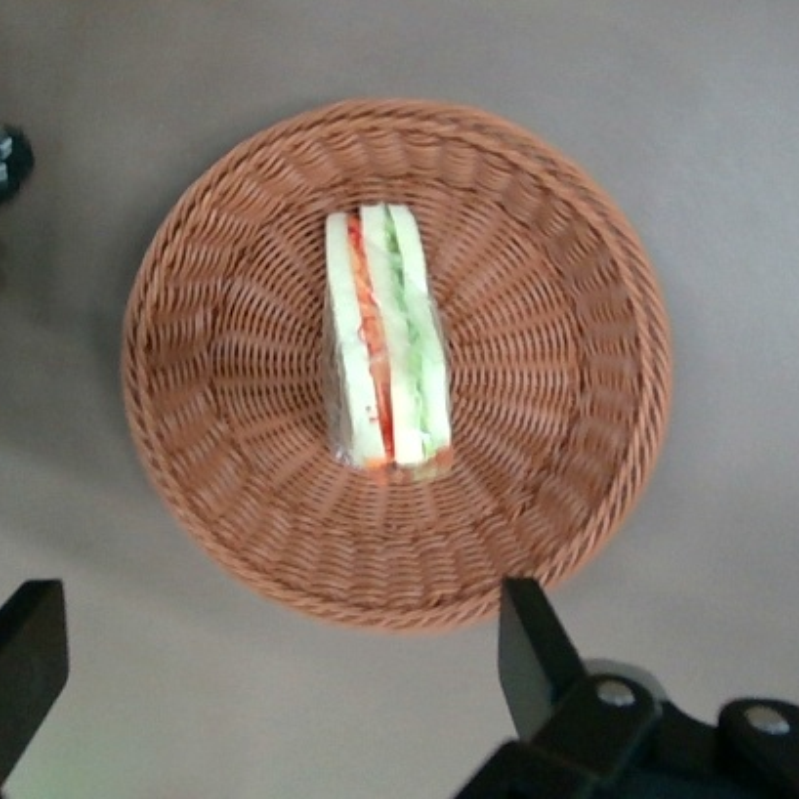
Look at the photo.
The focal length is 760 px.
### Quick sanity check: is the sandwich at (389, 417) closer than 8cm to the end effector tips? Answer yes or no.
No

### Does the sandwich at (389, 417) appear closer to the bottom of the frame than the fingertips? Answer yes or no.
No

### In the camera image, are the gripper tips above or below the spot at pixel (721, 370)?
Below

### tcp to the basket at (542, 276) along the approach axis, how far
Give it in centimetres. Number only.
26.8

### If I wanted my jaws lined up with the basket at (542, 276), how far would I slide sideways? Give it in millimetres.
right by 103

